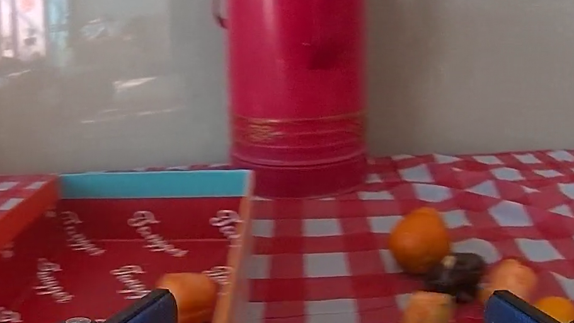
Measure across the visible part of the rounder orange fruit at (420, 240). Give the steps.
Actual span ≈ 4.2 cm
Edge pixels: (393, 258), (445, 225)
Span in pixels = √((445 − 393)² + (258 − 225)²) = 62 px
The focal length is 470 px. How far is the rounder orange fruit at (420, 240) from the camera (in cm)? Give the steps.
Depth = focal length × actual span ÷ span in pixels = 470 × 4.2 ÷ 62 = 31.8 cm
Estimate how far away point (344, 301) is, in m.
0.290
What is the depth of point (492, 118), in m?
0.616
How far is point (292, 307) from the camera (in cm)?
28.5
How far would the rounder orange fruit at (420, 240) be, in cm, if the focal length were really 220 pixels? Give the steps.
Depth = focal length × actual span ÷ span in pixels = 220 × 4.2 ÷ 62 = 14.9 cm
